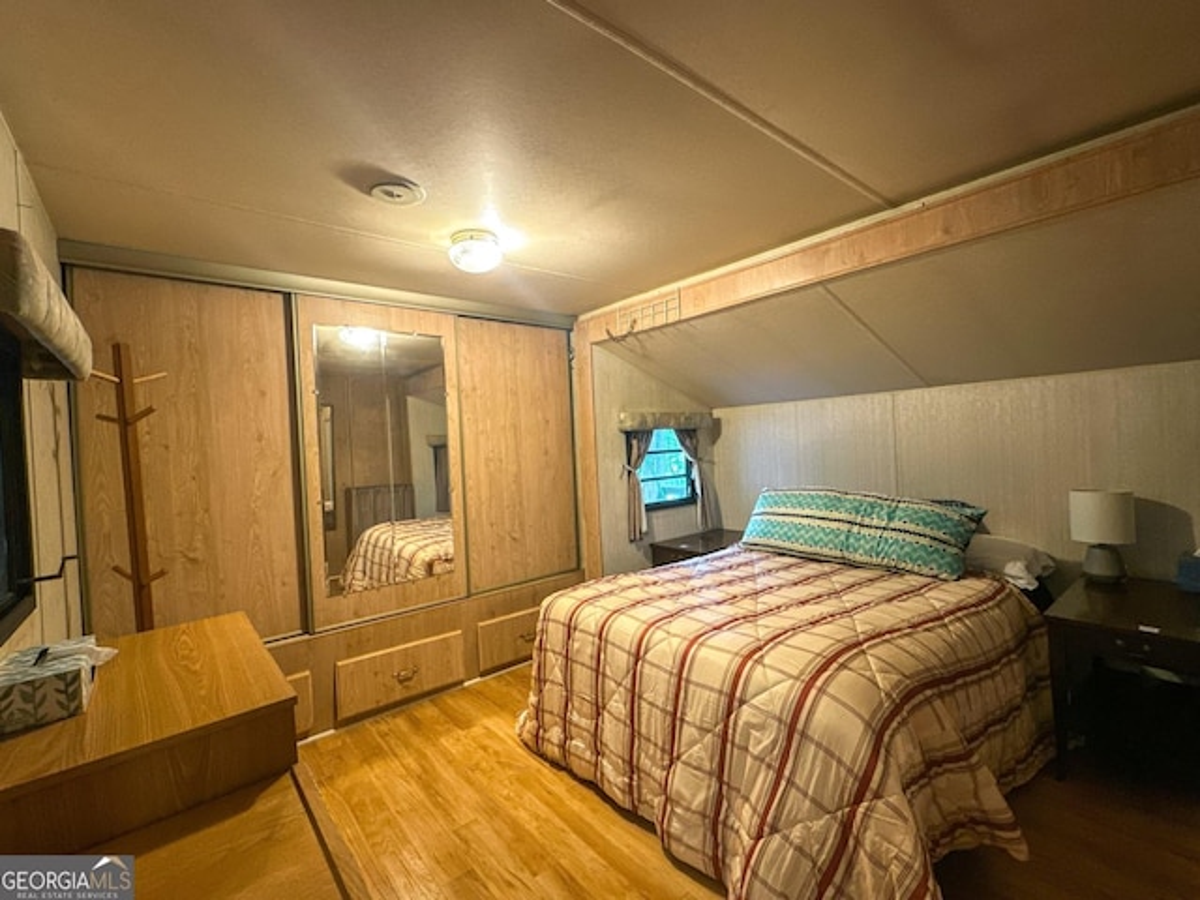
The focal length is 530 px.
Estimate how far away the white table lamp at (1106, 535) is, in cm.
224.2
